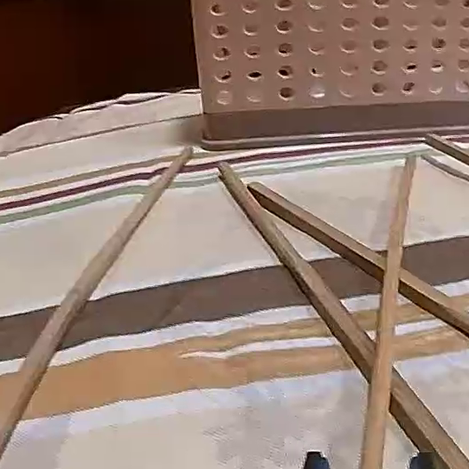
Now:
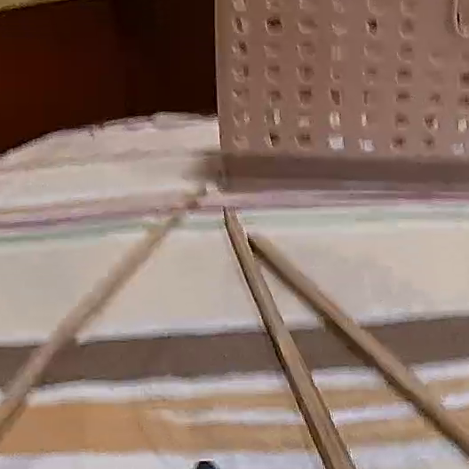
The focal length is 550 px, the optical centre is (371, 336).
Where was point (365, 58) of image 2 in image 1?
[342, 9]
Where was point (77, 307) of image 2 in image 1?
[86, 269]
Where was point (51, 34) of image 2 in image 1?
[5, 30]
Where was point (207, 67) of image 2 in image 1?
[163, 46]
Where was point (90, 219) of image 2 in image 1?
[80, 191]
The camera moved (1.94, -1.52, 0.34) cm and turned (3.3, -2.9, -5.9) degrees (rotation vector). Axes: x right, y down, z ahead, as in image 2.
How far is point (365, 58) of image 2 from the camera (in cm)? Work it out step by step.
In image 1: (342, 9)
Lens distortion: too large to triangulate
Depth by eye ≈ 28.0 cm
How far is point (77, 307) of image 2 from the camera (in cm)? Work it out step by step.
In image 1: (86, 269)
Lens distortion: too large to triangulate
Depth by eye ≈ 21.2 cm
